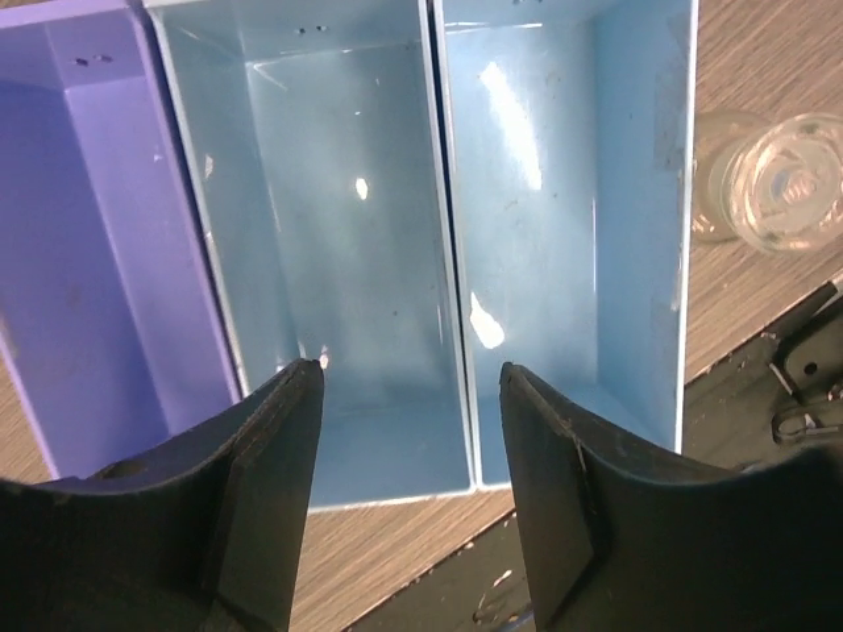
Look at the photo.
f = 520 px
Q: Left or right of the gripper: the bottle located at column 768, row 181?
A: right
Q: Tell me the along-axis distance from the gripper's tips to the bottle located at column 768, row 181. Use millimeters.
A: about 44 mm
